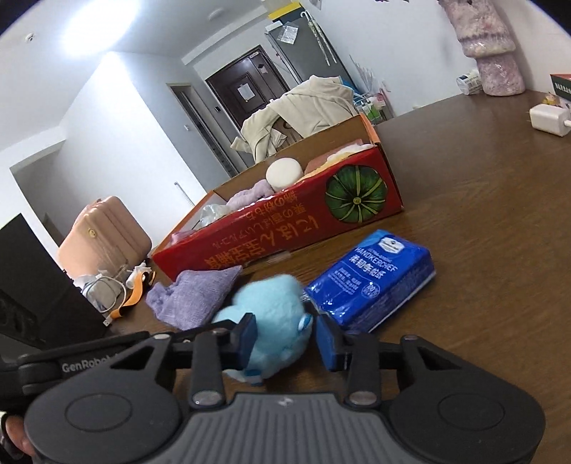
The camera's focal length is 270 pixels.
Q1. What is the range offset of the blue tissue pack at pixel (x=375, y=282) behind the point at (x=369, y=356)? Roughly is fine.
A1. 3 in

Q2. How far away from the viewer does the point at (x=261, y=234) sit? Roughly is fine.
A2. 11 in

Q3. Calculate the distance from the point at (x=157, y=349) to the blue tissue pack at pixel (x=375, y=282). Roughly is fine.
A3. 5 in

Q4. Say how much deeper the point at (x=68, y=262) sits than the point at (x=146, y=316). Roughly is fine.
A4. 10 in

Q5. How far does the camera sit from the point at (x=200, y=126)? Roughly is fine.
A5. 132 in

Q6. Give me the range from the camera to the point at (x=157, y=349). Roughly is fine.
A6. 3 in

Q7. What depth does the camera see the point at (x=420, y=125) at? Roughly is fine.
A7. 16 in

